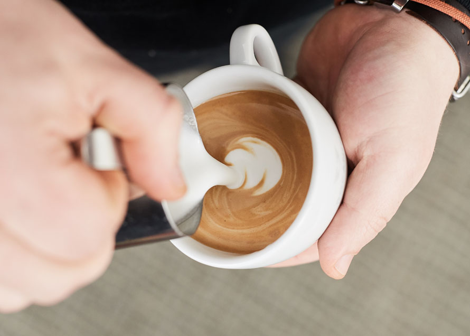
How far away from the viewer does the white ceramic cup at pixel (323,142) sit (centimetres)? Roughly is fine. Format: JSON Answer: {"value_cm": 31}
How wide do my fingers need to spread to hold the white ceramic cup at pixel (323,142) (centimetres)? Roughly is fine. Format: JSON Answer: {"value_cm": 9}
